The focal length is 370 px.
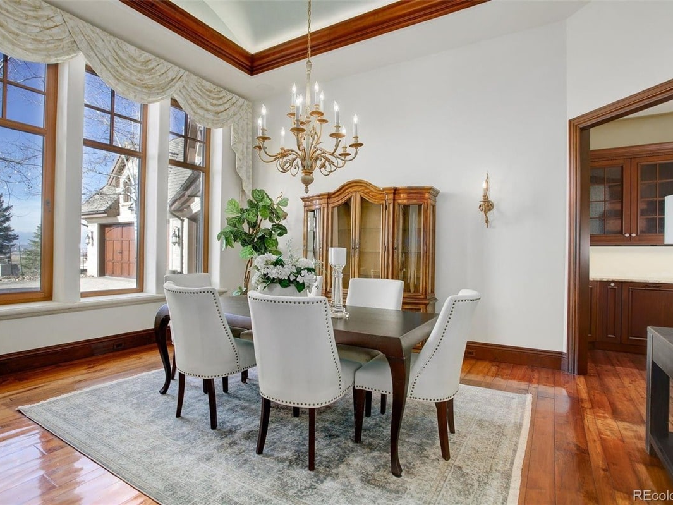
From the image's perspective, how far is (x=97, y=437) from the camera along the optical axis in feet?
6.83

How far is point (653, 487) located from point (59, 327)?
439 centimetres

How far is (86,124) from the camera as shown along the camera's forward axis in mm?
3773

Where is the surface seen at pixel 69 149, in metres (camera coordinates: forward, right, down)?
(3.44, -2.51, -0.97)

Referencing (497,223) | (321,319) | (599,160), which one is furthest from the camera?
(599,160)

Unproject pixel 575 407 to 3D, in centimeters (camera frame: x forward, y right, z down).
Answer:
(264, 169, 110)

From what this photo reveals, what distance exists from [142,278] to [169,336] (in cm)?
76

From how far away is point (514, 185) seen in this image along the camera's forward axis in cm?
367

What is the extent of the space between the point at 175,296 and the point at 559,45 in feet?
12.9

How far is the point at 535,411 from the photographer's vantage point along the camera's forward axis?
256 cm

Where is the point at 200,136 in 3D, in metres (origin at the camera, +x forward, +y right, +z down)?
(4.97, -1.84, -1.57)

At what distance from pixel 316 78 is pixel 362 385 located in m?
3.93

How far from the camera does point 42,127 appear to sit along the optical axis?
3.39 m

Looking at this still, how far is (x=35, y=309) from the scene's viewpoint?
10.4 feet

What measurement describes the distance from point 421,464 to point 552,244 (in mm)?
2562

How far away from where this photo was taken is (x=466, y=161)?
3.89 meters

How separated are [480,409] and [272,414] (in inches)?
56.2

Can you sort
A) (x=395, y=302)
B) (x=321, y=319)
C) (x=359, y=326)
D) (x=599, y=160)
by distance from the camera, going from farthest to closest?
(x=599, y=160) → (x=395, y=302) → (x=359, y=326) → (x=321, y=319)

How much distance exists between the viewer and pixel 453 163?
3961 millimetres

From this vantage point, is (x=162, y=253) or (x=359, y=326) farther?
(x=162, y=253)

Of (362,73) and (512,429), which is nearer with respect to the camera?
(512,429)

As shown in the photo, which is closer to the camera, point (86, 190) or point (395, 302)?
point (395, 302)

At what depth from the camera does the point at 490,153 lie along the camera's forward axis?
3.78m
